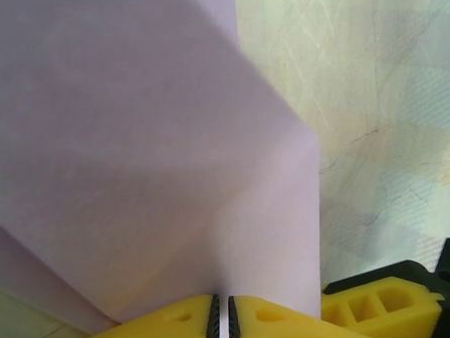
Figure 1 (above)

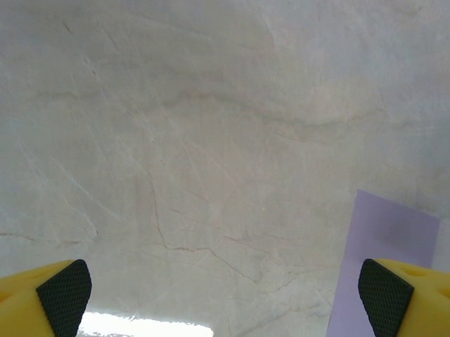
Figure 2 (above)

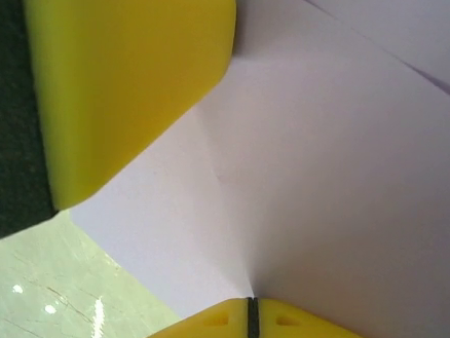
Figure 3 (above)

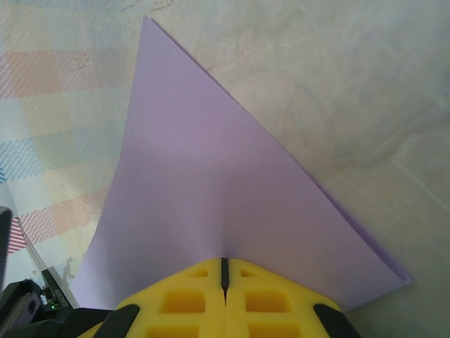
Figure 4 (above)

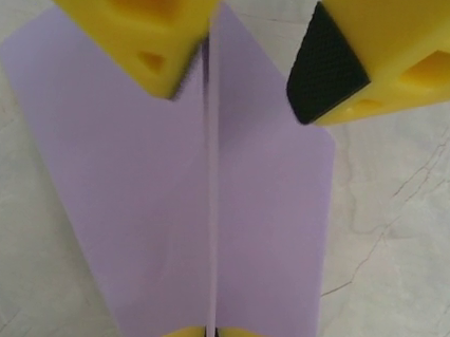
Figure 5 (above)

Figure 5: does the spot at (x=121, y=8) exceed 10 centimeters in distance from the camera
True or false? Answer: False.
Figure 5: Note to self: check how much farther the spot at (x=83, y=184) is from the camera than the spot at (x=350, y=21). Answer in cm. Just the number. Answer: 5.9
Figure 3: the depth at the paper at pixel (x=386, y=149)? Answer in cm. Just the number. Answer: 6.6
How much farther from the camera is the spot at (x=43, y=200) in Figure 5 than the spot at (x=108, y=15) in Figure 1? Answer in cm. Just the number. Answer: 7.9
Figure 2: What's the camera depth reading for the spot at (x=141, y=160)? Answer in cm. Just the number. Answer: 18.7
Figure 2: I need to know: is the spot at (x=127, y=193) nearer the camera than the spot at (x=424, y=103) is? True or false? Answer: True.
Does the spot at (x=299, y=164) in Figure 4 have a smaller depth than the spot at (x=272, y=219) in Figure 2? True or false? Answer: True.
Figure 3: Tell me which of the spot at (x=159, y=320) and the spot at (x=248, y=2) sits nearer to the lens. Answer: spot at (x=248, y=2)
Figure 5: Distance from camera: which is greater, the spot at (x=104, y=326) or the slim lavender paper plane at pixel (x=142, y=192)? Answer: slim lavender paper plane at pixel (x=142, y=192)
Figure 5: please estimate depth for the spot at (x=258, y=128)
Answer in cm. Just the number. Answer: 15.8
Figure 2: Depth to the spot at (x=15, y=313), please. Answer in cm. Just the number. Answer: 6.2
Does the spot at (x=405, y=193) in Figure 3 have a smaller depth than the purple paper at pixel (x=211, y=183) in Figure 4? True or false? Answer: True.
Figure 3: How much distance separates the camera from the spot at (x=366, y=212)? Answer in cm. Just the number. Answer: 7.2
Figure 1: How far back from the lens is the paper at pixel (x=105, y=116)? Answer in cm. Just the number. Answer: 6.5
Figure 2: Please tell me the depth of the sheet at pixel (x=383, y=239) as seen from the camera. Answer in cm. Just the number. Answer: 32.7
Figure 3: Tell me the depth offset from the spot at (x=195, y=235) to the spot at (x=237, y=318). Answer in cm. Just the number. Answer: -2.3
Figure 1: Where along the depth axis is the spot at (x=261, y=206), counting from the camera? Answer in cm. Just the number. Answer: 9.6
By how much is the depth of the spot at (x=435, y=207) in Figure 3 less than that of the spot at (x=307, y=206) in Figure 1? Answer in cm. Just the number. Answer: 4.4
